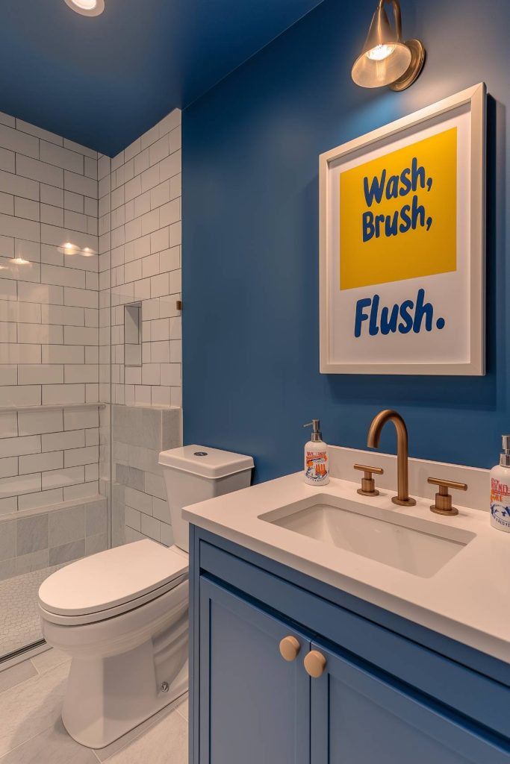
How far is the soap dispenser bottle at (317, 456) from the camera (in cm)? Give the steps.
Opposite edges: (316, 419), (316, 485)
Actual span ≈ 20.3 cm
Span in the image = 485 − 419 = 66 px
Focal length ≈ 410 px
Depth = focal length × actual span / span in the image = 410 × 20.3 / 66 = 126.1 cm
